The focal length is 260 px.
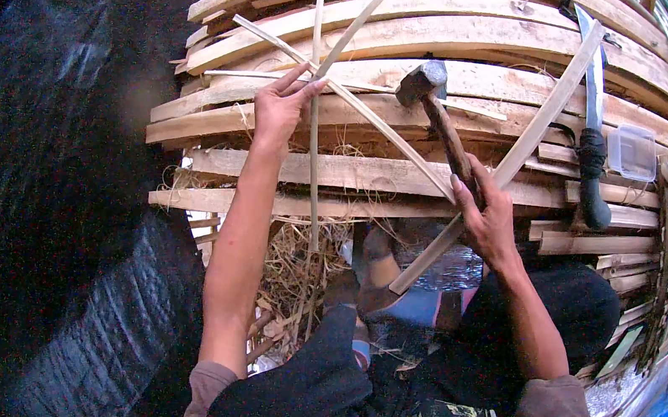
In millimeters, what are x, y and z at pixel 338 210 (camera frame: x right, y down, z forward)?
(7, 3, 430)

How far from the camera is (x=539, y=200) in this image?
29.7 centimetres

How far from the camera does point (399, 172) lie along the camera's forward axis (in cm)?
37.1

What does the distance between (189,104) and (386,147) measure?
42.5 cm

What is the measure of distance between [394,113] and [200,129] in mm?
369

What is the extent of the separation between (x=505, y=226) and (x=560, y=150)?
6.33 inches

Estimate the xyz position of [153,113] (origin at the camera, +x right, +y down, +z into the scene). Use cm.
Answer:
(-45.2, -23.8, 49.8)

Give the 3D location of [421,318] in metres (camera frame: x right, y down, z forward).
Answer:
(0.165, 0.209, 0.441)

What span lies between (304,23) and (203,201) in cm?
39.8

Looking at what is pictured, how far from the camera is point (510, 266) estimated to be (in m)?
0.26

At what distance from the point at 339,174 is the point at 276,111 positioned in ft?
0.47

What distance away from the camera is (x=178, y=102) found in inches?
18.73

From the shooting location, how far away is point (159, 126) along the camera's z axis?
0.50m

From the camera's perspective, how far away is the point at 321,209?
17.45 inches

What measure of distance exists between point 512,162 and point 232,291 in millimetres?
407

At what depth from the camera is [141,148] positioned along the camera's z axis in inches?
21.02

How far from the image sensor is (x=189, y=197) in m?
0.51

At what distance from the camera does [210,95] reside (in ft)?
1.45
